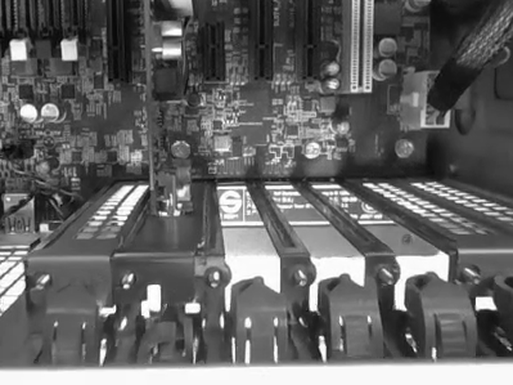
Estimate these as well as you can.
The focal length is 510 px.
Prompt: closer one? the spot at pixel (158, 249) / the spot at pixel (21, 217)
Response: spot at pixel (158, 249)

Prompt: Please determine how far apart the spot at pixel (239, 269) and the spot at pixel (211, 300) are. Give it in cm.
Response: 1.0

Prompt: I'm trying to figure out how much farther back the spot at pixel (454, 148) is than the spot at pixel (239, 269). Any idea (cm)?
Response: 10.0

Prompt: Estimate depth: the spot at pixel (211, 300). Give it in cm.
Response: 12.1

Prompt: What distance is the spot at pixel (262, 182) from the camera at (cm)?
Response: 22.8

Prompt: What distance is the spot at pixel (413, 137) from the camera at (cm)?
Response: 23.4

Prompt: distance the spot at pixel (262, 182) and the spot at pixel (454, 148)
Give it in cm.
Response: 8.3

